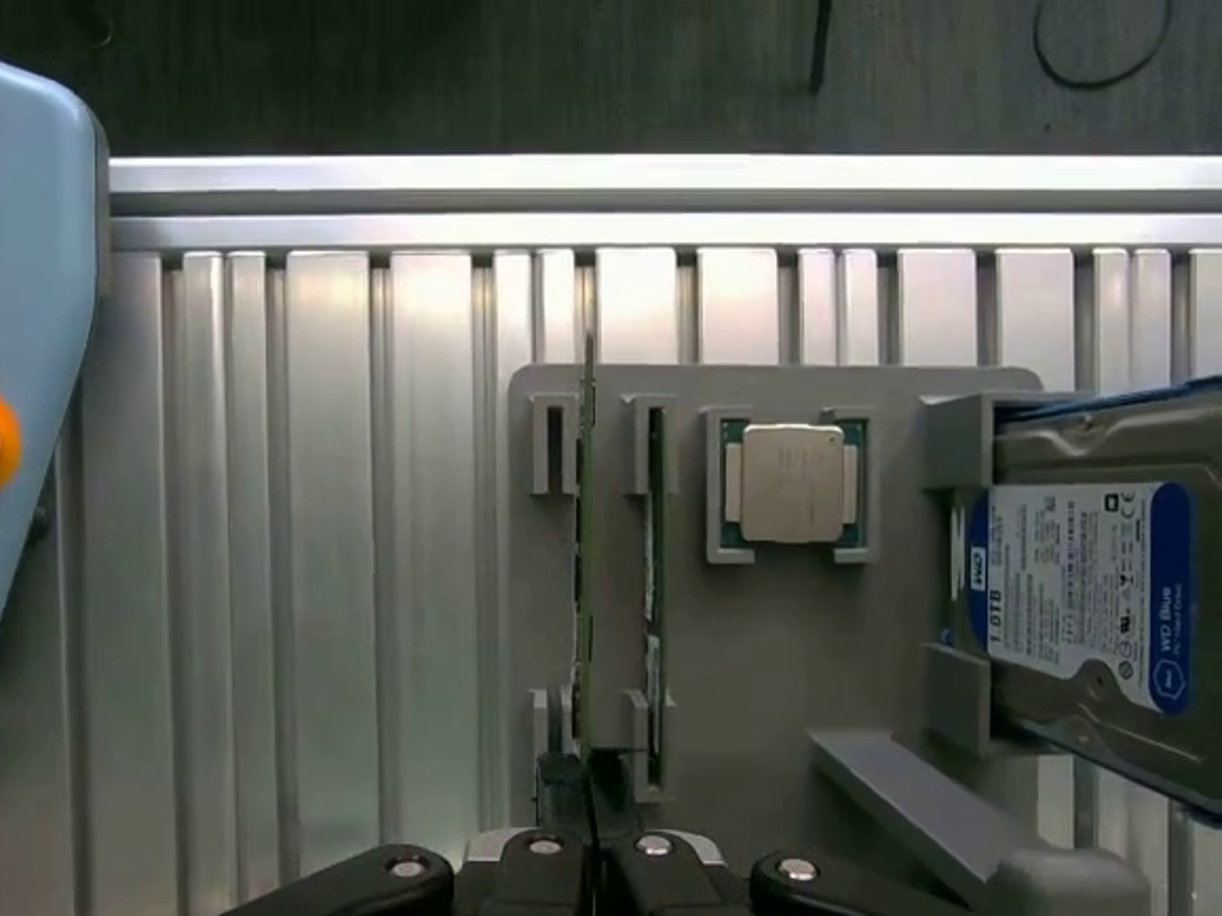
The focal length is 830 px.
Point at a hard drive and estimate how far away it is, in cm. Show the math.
Location: (1087, 600)
Edges: (1086, 402), (1086, 756)
Size in the image = 756 - 402 = 354 px
Real size ≈ 10.4 cm
Depth = focal length · real size / size in the image = 830 · 10.4 / 354 = 24.4 cm
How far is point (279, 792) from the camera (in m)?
0.32
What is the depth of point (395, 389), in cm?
32.1
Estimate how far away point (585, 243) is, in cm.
32.3
